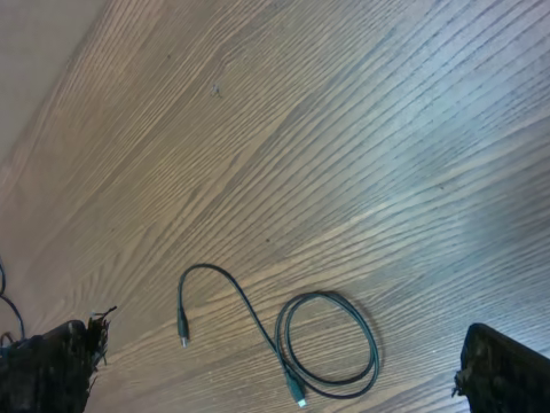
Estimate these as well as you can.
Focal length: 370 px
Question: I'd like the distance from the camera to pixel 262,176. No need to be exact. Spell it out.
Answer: Thirty-nine centimetres.

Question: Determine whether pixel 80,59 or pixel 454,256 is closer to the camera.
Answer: Pixel 454,256.

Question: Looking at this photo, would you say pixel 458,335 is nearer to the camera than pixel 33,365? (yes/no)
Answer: No.

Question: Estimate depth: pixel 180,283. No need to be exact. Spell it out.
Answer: Forty-eight centimetres.

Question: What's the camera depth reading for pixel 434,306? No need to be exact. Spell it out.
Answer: Thirty-three centimetres.

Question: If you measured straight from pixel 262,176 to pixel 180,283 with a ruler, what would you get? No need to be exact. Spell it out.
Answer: Nineteen centimetres.

